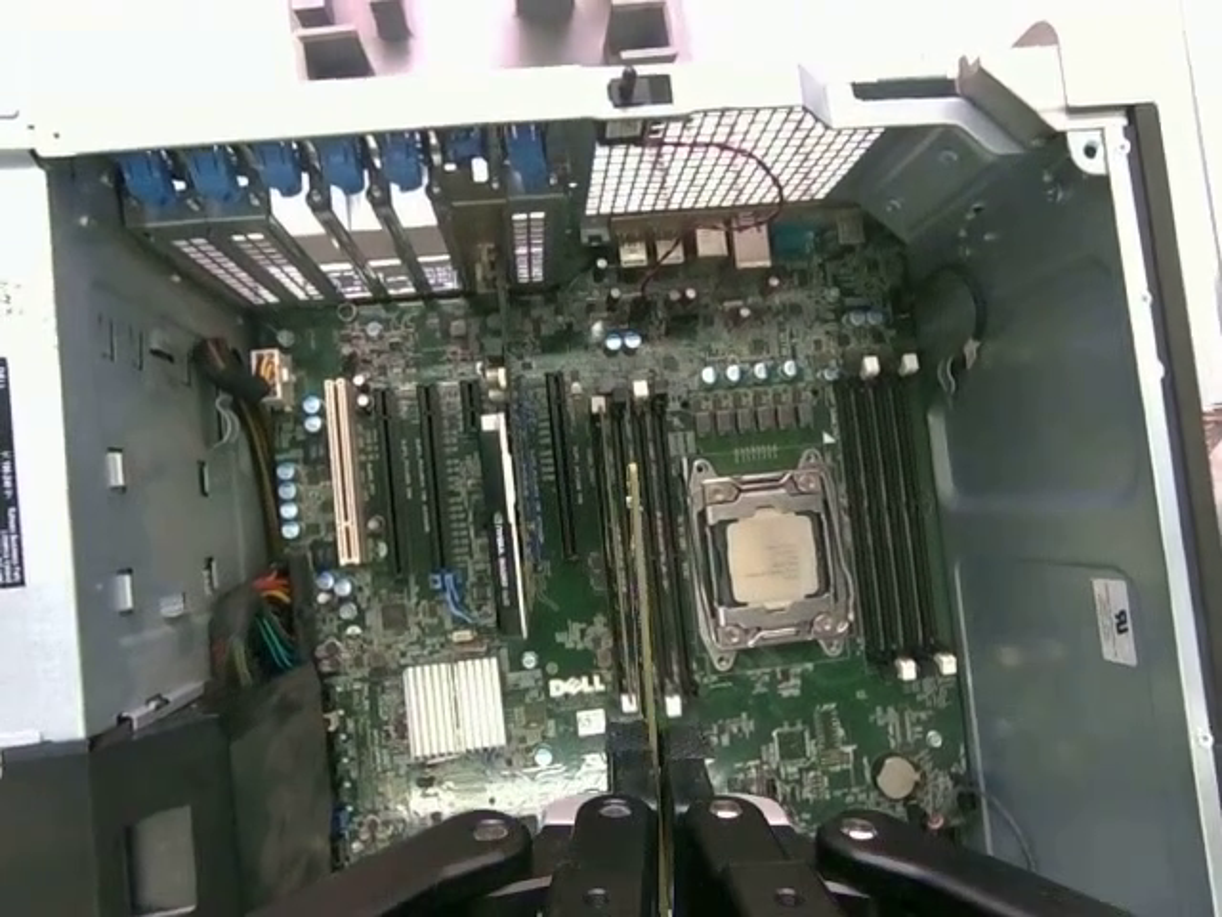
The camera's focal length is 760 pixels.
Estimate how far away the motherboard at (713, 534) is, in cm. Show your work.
Physical span ≈ 30.3 cm
Edge pixels: (316, 580), (932, 509)
Apparent span = √((932 − 316)² + (580 − 509)²) = 620 px
Depth = focal length × physical span ÷ apparent span = 760 × 30.3 ÷ 620 = 37.1 cm
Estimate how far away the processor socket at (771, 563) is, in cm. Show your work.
Physical span ≈ 8.3 cm
Edge pixels: (765, 473), (777, 643)
Apparent span = √((777 − 765)² + (643 − 473)²) = 170 px
Depth = focal length × physical span ÷ apparent span = 760 × 8.3 ÷ 170 = 37.1 cm
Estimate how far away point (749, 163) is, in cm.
30.1
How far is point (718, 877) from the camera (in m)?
0.096
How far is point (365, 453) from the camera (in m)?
0.360
